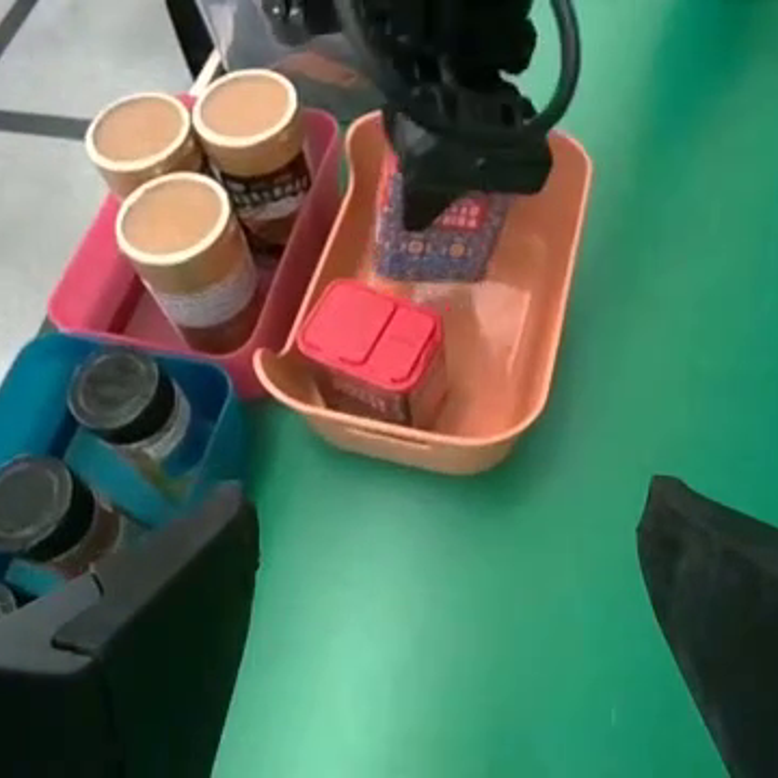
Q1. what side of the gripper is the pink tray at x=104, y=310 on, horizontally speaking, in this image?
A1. Left.

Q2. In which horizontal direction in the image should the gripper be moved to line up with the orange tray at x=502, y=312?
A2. Right.

